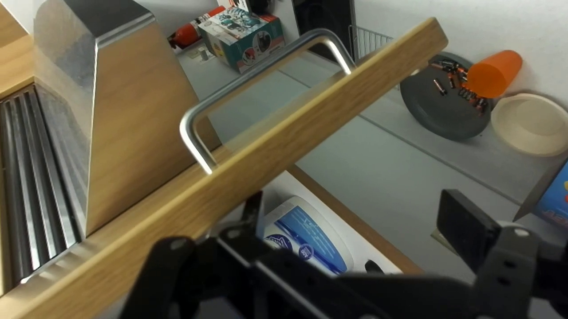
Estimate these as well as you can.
dist the wooden cabinet door seen at (275, 146) to the surface at (515, 172) (inches) = 34
the grey plate seen at (426, 111) depth value (inches) = 36
the blue label seen at (310, 235) depth from viewpoint (inches) = 20
range to the orange cup seen at (495, 72) (inches) = 25
distance camera to the beige bowl seen at (532, 124) (inches) = 28
larger camera distance the shiny metal hood seen at (133, 115) or the wooden cabinet door seen at (275, 146) = shiny metal hood
the surface at (37, 194) distance from lens (inches) = 27
farther from lens, the surface at (172, 266) or the surface at (515, 172) = surface at (515, 172)
